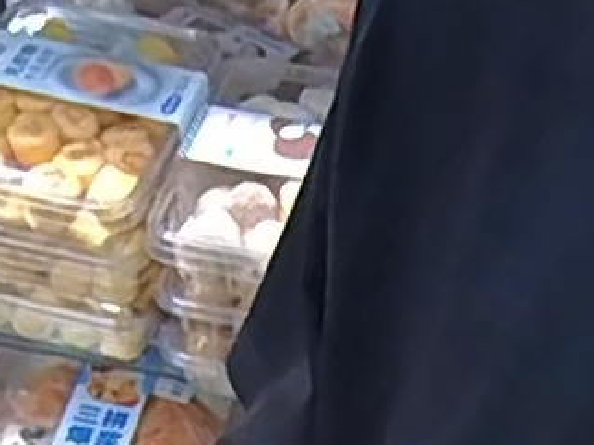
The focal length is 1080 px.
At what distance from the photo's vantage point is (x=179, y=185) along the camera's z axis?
0.718 meters

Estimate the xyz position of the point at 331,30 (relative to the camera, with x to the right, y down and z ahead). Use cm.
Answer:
(4.8, -26.4, 152.7)

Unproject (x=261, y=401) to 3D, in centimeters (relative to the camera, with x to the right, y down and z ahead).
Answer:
(-1.5, 7.3, 44.0)

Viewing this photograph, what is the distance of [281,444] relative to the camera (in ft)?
1.305

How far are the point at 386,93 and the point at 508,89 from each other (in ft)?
0.139

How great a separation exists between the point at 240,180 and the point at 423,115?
426 mm

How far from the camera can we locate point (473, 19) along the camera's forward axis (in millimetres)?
286

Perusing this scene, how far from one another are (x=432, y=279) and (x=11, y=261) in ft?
1.734

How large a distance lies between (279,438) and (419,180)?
142 mm

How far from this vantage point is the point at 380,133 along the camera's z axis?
309 mm

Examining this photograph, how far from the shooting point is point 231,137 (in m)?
0.741

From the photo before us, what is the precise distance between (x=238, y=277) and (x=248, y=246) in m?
0.021

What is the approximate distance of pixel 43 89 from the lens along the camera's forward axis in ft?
2.555

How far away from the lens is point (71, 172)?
72.8cm

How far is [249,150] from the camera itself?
732mm

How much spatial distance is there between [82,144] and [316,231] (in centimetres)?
41.9

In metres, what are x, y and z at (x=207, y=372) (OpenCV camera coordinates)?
(-0.064, 0.106, 0.770)

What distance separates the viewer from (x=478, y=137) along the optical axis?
0.923ft
